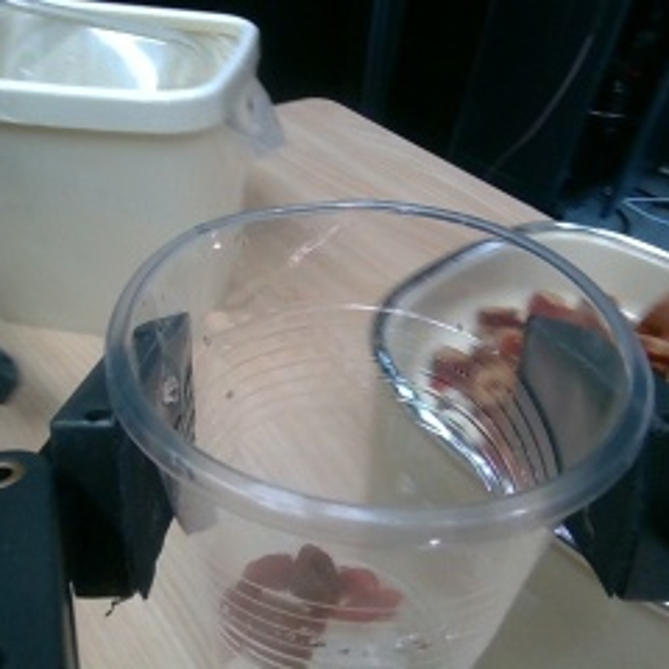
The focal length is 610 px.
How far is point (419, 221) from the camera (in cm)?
11.3
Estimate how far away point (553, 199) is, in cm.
155.2
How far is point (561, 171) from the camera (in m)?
1.499
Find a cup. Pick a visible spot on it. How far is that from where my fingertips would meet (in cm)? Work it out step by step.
Where the fingertips would meet: at (342, 369), depth ≈ 11.2 cm
Cup: at (338, 308), depth ≈ 13.0 cm
Forward = object depth - fingertip depth = 13.0 - 11.2 = 1.8 cm
Right of the fingertips ≈ 0.1 cm
Down from the fingertips ≈ -1.2 cm
Total distance = √(forward² + right² + down²) = √(1.8² + 0.1² + (-1.2)²) = 2.2 cm
